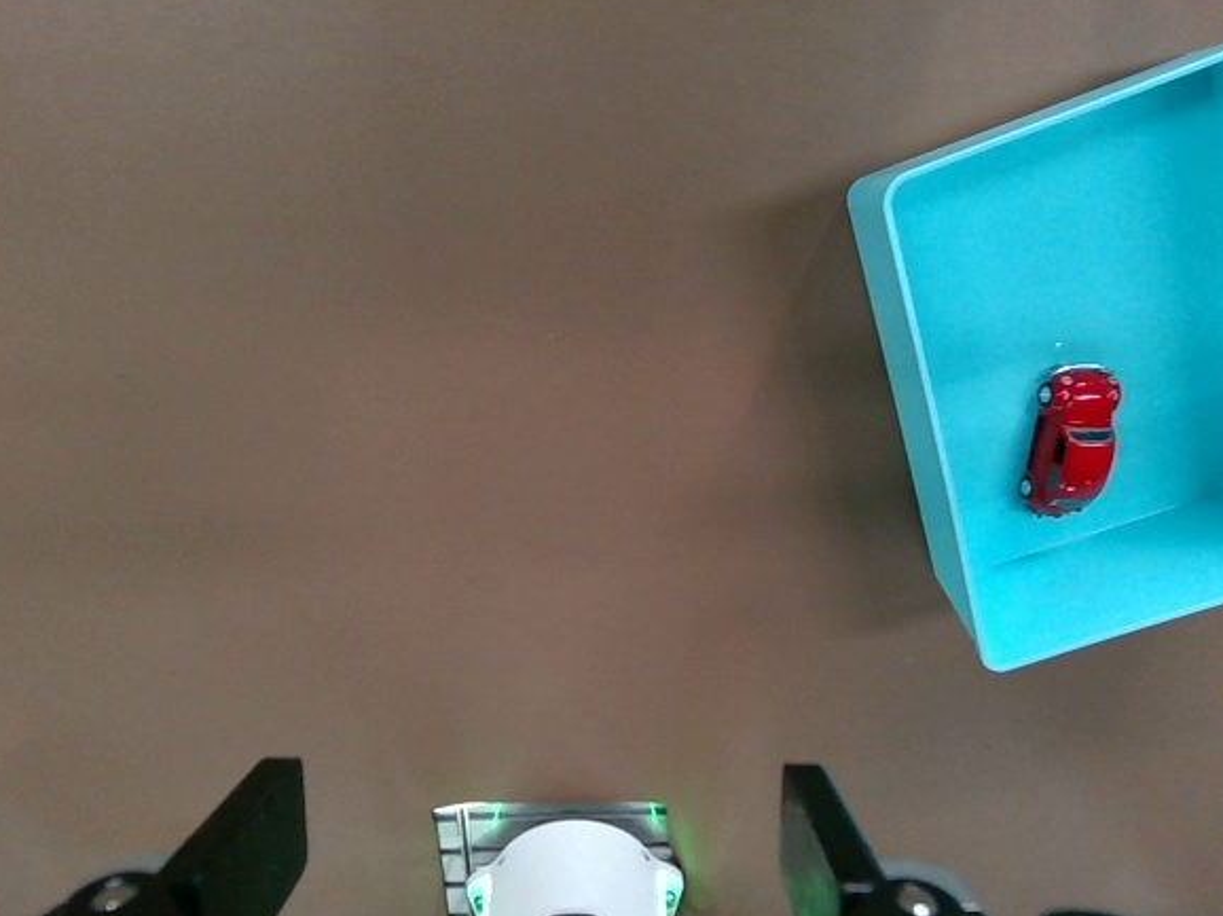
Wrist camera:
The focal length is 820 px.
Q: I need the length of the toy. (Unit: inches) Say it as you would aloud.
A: four inches
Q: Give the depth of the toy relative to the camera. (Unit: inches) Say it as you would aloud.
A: twenty-one inches
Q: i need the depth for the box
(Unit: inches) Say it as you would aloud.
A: nineteen inches
